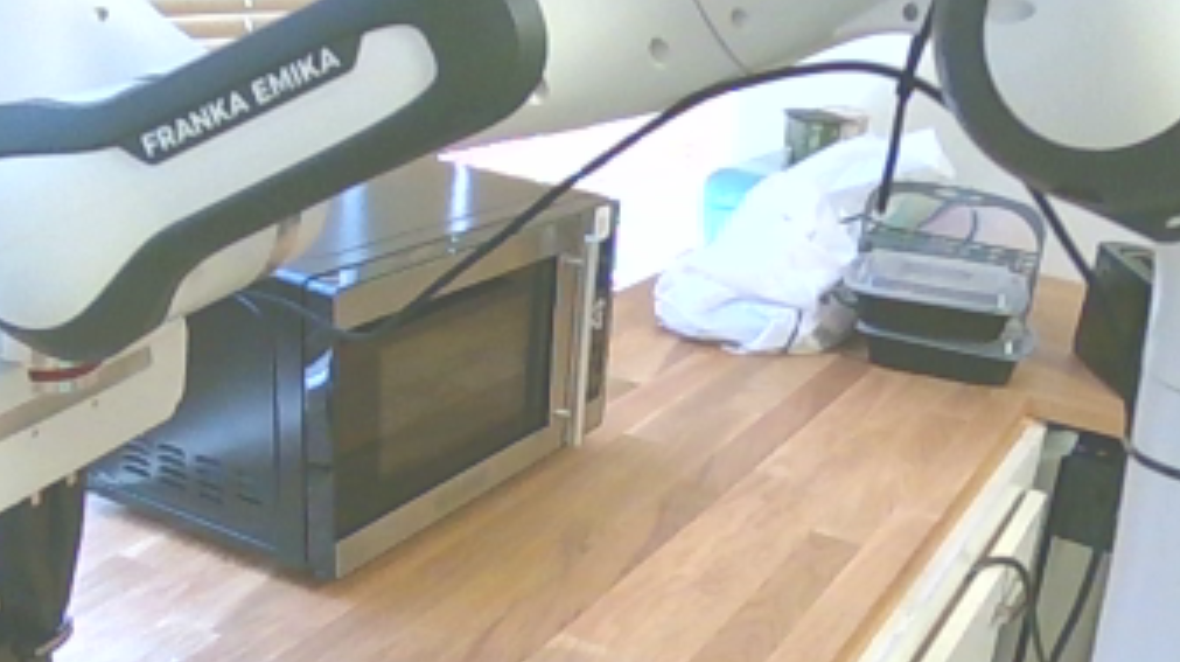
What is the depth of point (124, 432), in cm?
75.2
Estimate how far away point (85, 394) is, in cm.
71.2
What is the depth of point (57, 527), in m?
0.736
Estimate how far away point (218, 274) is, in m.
0.573
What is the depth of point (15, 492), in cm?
68.2
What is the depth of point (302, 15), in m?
0.473
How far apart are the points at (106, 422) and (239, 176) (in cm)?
28.9
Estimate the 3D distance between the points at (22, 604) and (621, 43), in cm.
47.4
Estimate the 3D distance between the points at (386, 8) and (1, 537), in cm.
40.2
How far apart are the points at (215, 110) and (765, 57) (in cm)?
19.6
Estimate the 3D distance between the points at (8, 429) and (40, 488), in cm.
5.3
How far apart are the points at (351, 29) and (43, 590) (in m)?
0.410
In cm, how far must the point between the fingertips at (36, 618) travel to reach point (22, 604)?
1.9
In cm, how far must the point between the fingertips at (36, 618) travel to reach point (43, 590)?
3.1
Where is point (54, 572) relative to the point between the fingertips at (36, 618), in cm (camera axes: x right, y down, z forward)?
1.7, -2.6, -1.6
